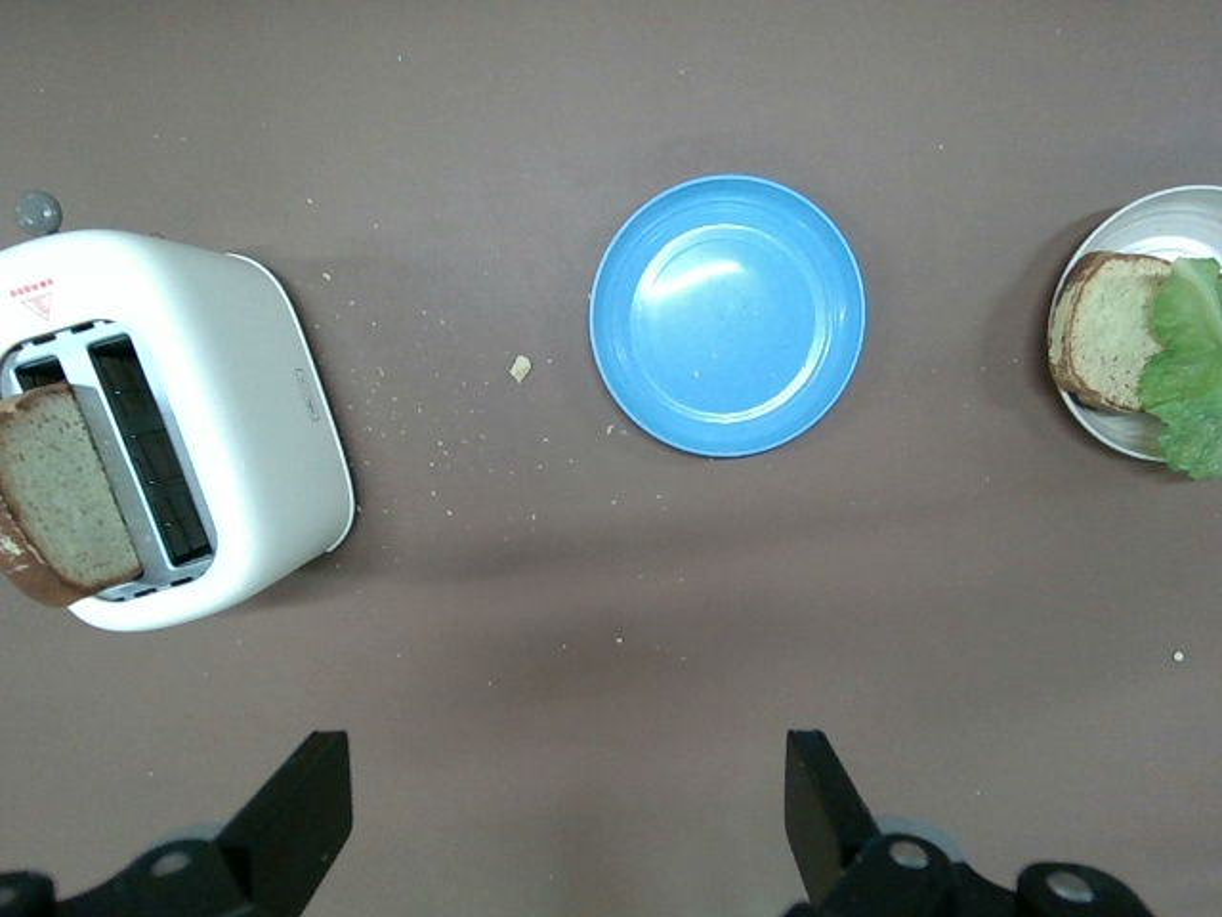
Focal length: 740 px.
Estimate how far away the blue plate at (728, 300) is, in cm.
52.5
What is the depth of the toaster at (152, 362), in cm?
39.8
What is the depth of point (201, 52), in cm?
52.0
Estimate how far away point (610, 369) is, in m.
0.535
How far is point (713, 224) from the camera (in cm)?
52.9
